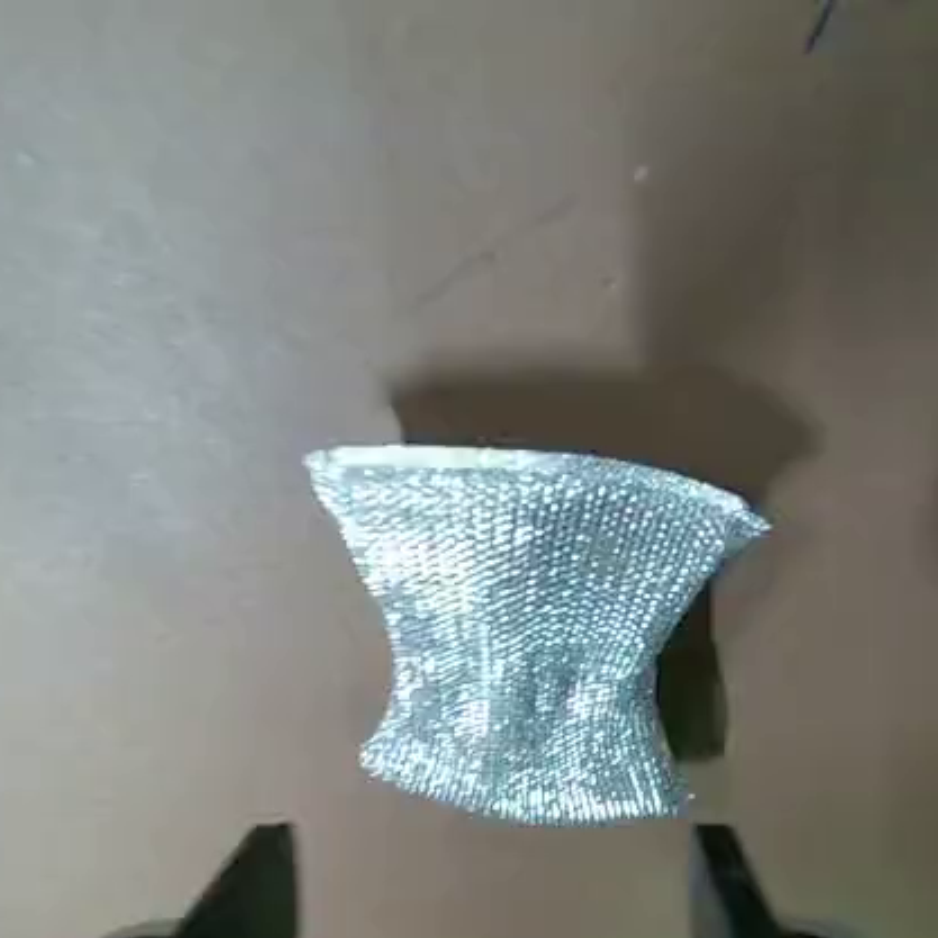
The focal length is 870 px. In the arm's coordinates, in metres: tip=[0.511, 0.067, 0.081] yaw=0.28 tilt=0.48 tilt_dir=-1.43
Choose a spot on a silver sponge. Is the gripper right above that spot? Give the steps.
Silver sponge: at (531, 579)
Where the gripper would land: (525, 655)
Error right in the image: about 0.001 m
Error up in the image: about 0.023 m
Image right, in the arm's axes = (cos(yaw), sin(yaw)) = (cos(0.28), sin(0.28)) = (0.961, 0.276)
Image up, in the arm's axes = (-sin(yaw), cos(yaw)) = (-0.276, 0.961)
Move = error right * image right + error up * image up = 0.001 * (0.961, 0.276) + 0.023 * (-0.276, 0.961) = (-0.005, 0.022) m
Target = tip + move = (0.511, 0.067) + (-0.005, 0.022) = (0.506, 0.089) m
Length of the move = sqrt((-0.005)^2 + 0.022^2) = 0.023 m
Lined up (within 0.02 m)? 0.023 >= 0.02, so no
